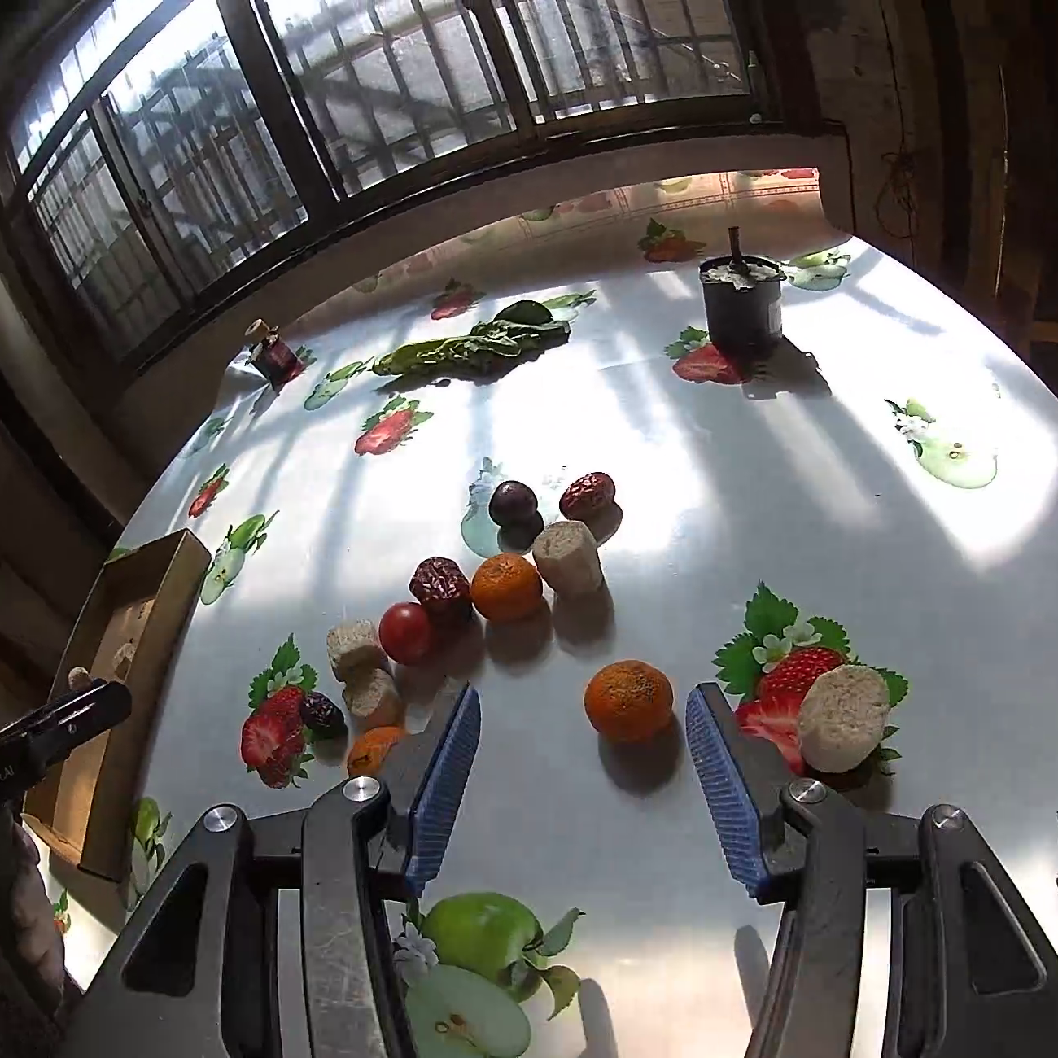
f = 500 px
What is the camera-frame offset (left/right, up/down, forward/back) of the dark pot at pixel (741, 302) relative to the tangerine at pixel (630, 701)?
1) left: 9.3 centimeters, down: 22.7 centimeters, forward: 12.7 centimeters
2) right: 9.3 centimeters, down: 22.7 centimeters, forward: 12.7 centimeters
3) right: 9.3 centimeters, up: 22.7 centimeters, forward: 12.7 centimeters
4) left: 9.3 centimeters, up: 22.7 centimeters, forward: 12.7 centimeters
3)

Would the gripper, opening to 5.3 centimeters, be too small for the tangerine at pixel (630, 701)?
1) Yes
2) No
2)

